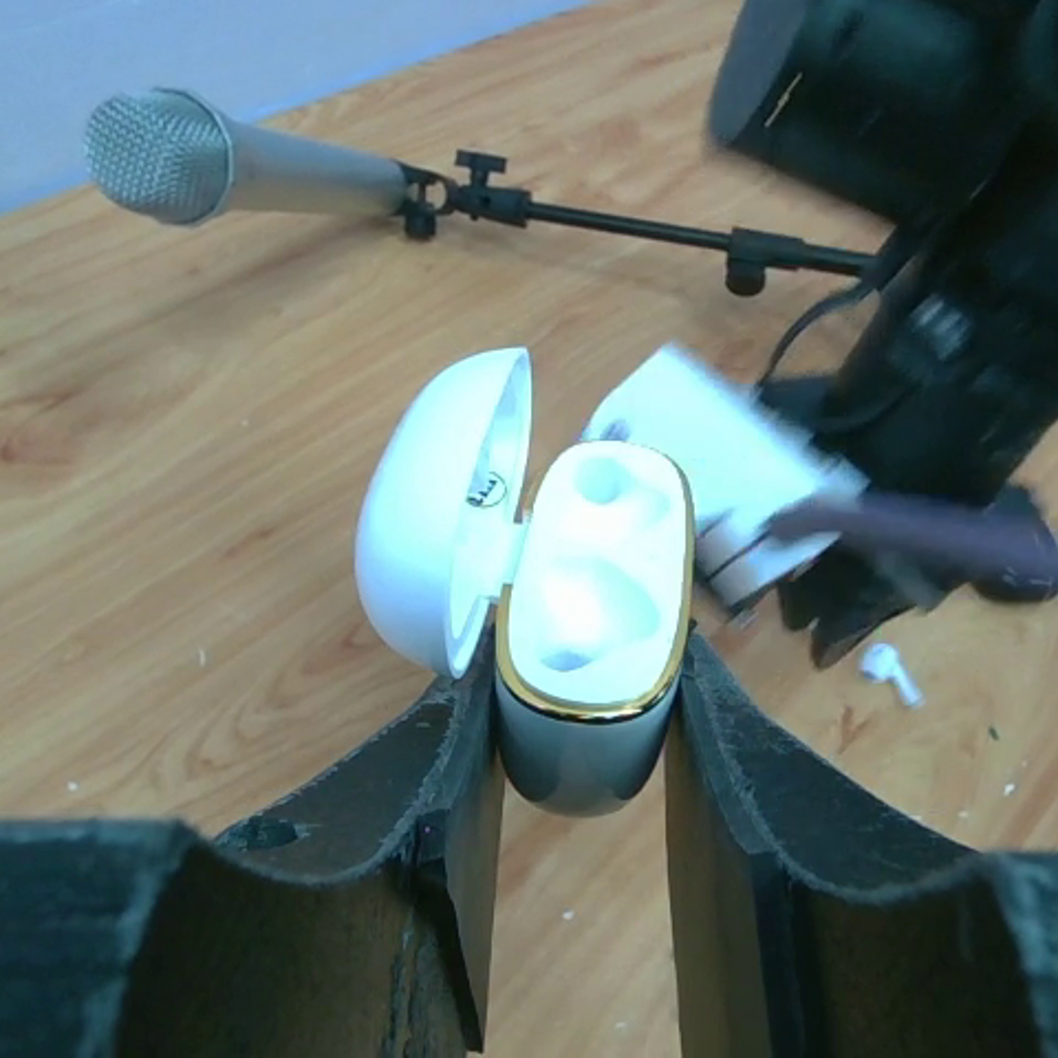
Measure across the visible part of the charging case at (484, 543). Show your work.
Real size ~ 4.2 cm
Endpoints: (380, 464), (675, 687)
Size in the image = sqrt((675 - 380)**2 + (687 - 464)**2) = 370 px
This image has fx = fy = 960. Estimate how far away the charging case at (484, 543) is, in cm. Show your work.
Distance from the camera = focal length * real size / size in the image = 960 * 4.2 / 370 = 10.9 cm
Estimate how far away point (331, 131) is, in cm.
59.9
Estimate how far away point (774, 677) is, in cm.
41.5
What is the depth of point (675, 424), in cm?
21.4
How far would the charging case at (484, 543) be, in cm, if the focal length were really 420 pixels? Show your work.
Distance from the camera = focal length * real size / size in the image = 420 * 4.2 / 370 = 4.8 cm
